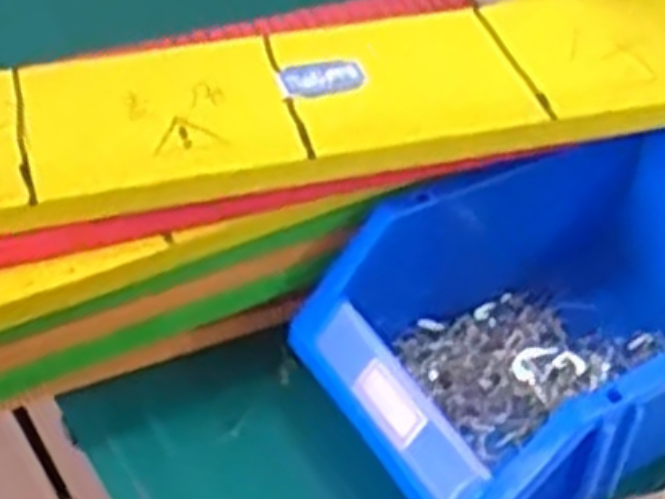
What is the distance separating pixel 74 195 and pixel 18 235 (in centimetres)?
2.4

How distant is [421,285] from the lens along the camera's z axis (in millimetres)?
479

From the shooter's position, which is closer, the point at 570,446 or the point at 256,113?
the point at 570,446

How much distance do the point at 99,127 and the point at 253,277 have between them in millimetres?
84

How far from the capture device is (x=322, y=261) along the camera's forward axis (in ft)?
1.539

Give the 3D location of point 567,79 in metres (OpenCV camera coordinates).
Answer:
(0.091, -0.066, 0.452)

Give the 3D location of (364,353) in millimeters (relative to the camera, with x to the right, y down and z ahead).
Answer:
(12, 39, 440)

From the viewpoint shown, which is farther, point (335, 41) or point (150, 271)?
point (335, 41)

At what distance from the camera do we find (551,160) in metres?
0.468

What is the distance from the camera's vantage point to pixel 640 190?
19.79 inches

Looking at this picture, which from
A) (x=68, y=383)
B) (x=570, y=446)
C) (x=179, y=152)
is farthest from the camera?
(x=68, y=383)

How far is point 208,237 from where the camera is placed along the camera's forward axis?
42.6 centimetres

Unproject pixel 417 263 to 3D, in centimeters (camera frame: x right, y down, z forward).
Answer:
(3.4, 0.5, 46.7)

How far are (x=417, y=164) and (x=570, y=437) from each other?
4.65 inches

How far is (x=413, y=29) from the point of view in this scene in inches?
18.46

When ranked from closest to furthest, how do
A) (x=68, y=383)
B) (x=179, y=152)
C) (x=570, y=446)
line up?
(x=570, y=446) → (x=179, y=152) → (x=68, y=383)

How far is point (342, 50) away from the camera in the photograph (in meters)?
0.465

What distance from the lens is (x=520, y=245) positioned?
50.0 centimetres

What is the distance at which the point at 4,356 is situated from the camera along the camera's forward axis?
421mm

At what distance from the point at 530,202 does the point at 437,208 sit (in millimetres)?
51

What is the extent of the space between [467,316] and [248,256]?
0.108 meters

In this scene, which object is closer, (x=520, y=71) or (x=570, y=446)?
(x=570, y=446)

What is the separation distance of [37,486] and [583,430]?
1149 mm
